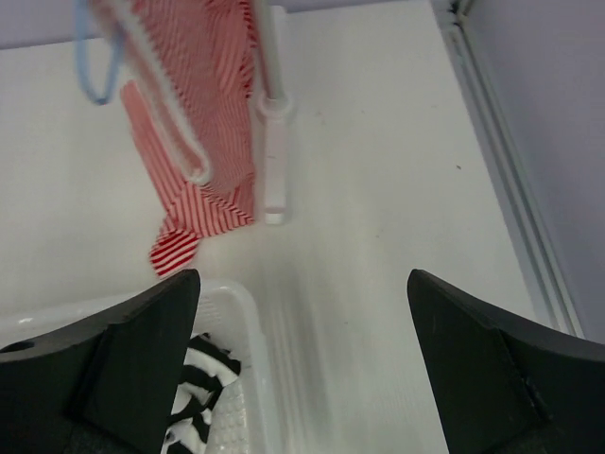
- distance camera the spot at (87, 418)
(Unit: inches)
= 2.9
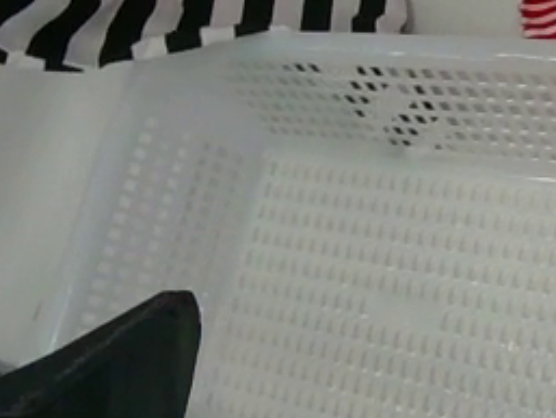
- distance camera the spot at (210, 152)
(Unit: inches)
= 22.9
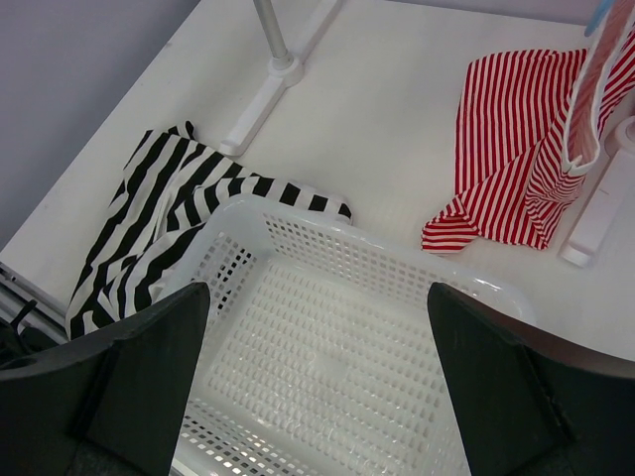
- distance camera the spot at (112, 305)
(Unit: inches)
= 19.2
